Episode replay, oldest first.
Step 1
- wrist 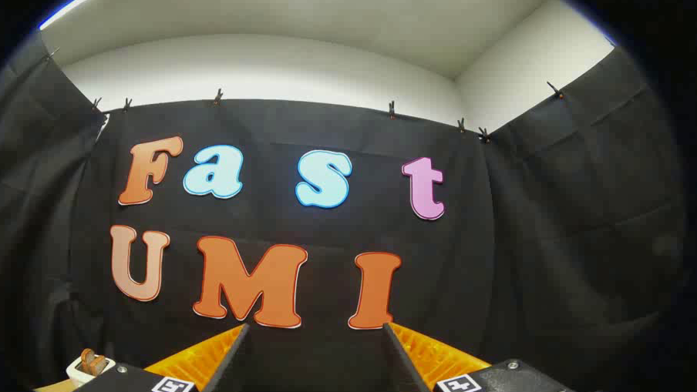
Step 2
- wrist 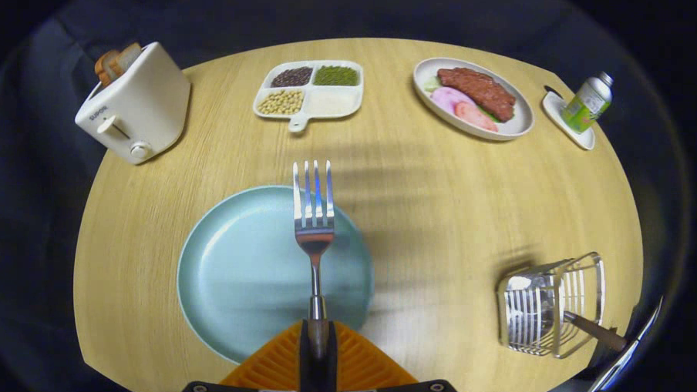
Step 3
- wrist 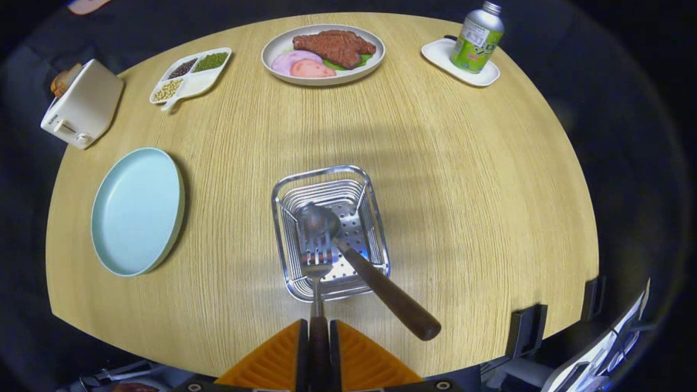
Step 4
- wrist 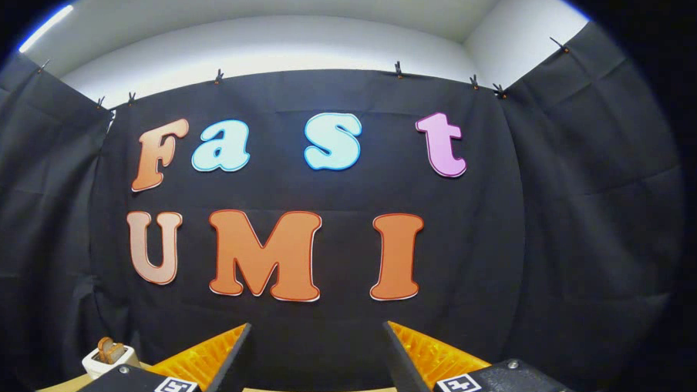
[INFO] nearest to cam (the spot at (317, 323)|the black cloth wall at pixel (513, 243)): The spot at (317, 323).
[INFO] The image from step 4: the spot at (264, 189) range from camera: 809 millimetres.
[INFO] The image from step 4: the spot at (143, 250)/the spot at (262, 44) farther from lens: The spot at (262, 44).
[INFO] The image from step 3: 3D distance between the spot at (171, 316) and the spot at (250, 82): 432 millimetres.
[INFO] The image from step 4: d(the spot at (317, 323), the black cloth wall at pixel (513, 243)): 779 millimetres.
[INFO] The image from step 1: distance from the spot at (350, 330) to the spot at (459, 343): 473 millimetres.
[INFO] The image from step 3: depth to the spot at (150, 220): 273 millimetres.
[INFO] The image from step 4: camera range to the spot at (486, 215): 829 millimetres.
